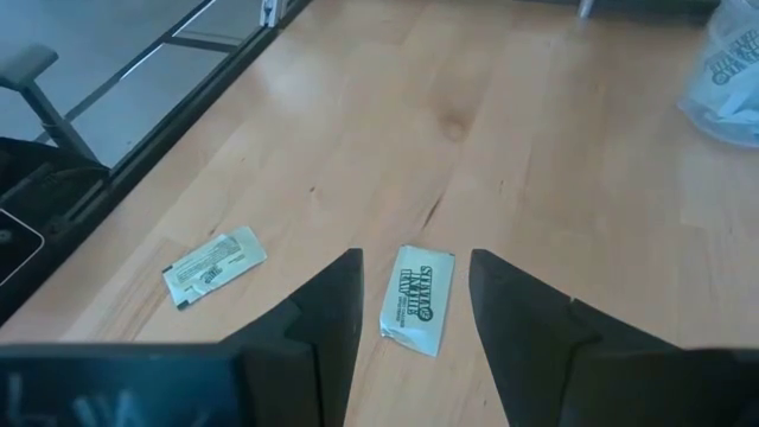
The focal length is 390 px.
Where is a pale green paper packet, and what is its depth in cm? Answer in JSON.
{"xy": [233, 253], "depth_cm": 25.5}
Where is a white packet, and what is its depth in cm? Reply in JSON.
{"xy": [412, 316], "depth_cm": 21.4}
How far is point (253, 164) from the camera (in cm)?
30.4
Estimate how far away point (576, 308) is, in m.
0.072
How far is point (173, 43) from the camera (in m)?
2.107
